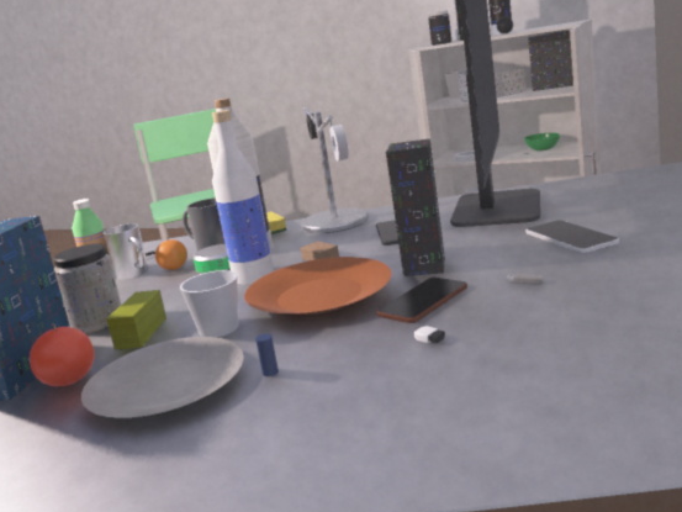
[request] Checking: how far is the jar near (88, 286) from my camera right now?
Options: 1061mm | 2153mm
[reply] 1061mm
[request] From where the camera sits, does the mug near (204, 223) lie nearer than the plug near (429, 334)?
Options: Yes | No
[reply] No
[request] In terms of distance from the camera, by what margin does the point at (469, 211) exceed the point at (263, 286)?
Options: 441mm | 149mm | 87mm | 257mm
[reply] 257mm
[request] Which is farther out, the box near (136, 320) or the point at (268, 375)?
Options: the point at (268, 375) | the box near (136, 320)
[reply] the box near (136, 320)
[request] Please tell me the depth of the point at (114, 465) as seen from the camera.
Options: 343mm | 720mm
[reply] 720mm
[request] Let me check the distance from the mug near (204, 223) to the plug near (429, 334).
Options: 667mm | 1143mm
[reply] 667mm
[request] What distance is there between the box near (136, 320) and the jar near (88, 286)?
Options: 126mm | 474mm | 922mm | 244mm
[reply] 126mm
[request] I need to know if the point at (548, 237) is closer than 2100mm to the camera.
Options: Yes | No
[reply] Yes
